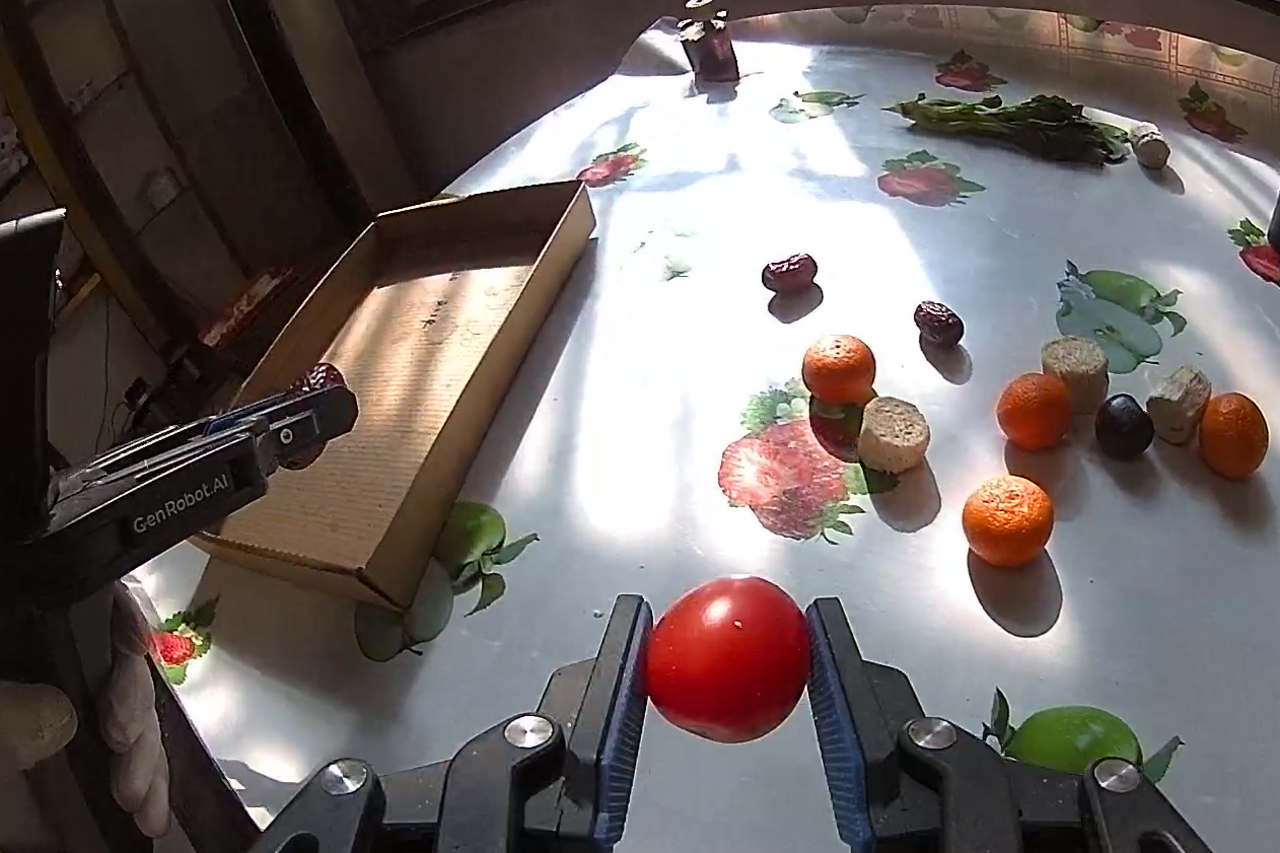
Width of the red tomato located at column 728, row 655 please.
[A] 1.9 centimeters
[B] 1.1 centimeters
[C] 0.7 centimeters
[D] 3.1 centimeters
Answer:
D
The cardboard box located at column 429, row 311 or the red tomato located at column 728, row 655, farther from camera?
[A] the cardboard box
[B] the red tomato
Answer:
A
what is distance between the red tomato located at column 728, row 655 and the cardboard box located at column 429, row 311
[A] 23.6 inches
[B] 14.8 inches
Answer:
B
